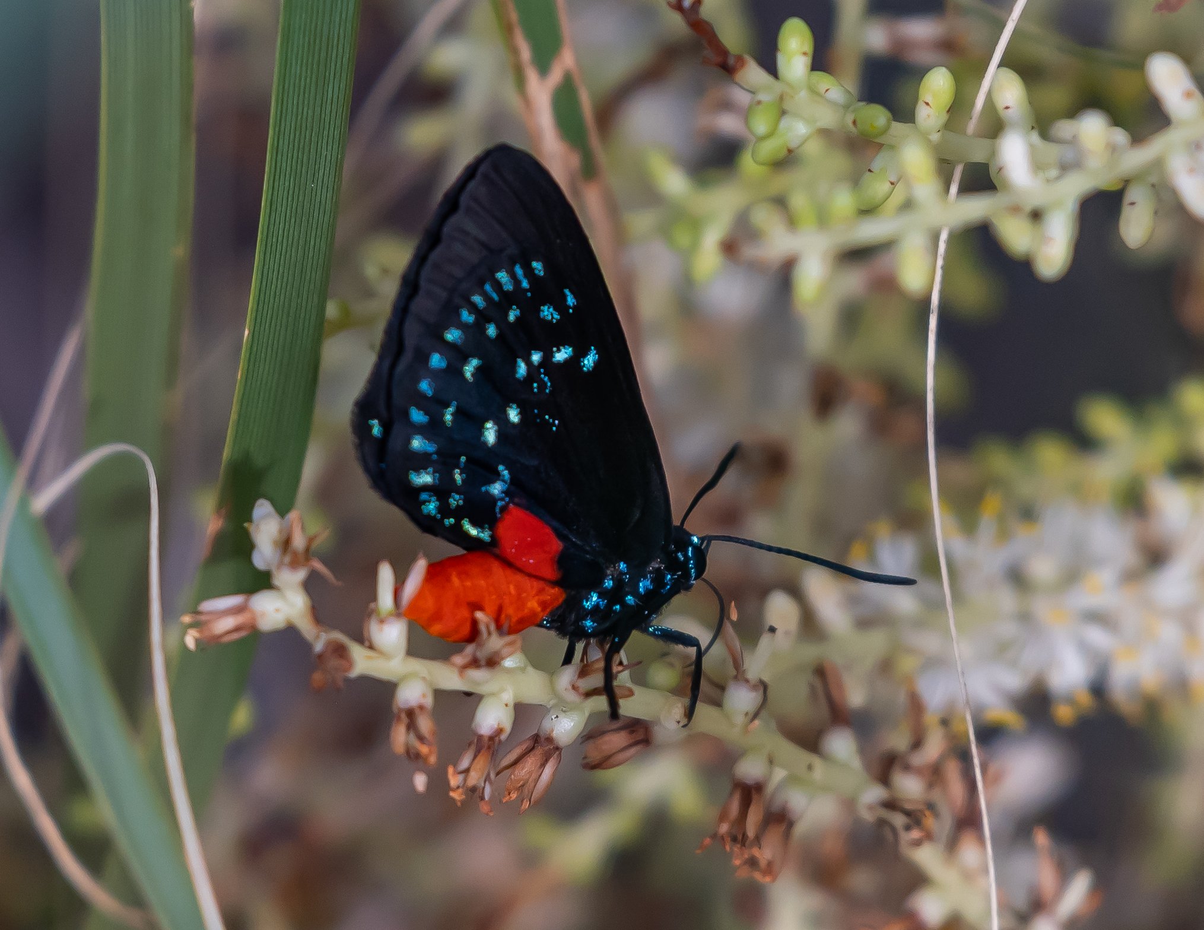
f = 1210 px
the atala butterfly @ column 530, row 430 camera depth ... 2.4 inches
